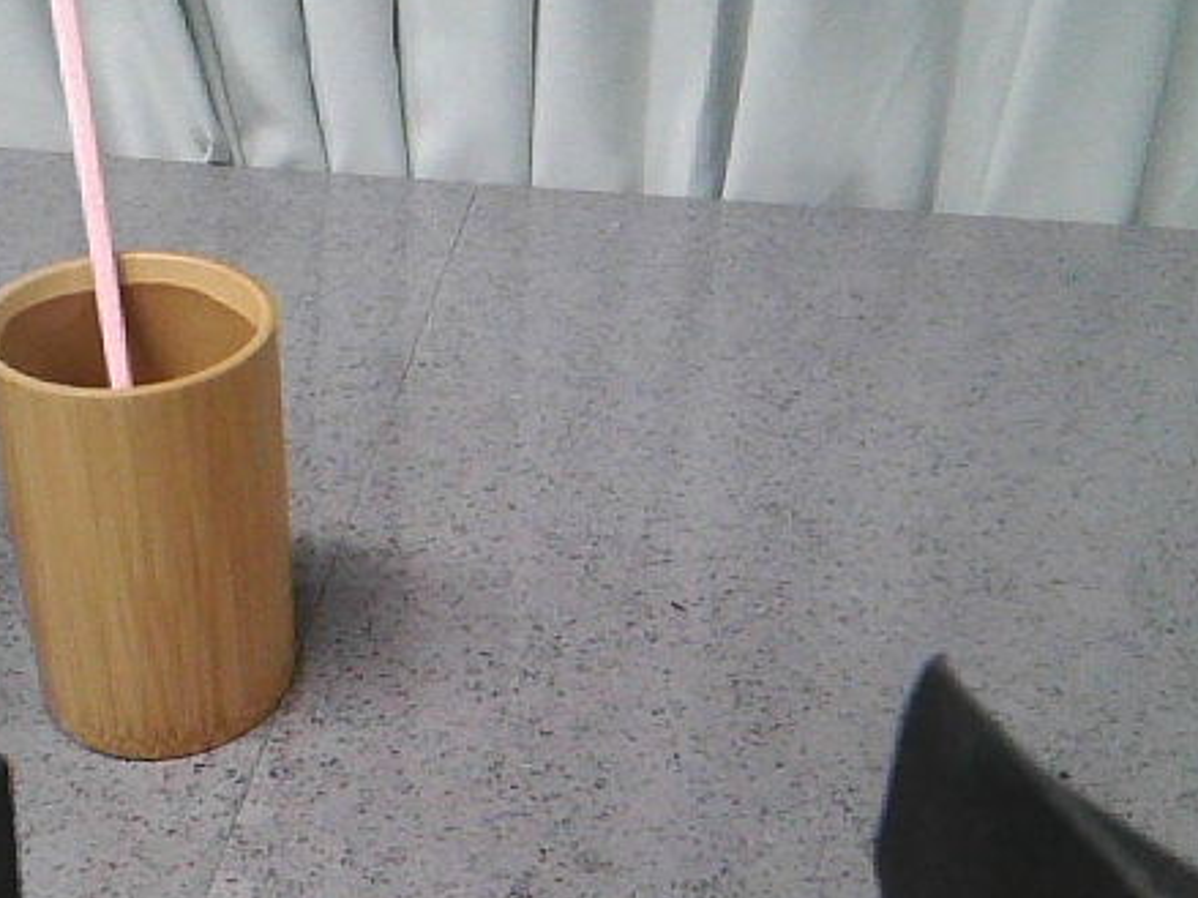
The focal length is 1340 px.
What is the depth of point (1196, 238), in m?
0.714
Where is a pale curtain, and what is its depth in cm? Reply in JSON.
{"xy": [697, 1], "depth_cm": 71.3}
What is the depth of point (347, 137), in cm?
77.7
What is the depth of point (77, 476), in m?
0.347
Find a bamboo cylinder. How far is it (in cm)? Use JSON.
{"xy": [137, 506], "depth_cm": 35.1}
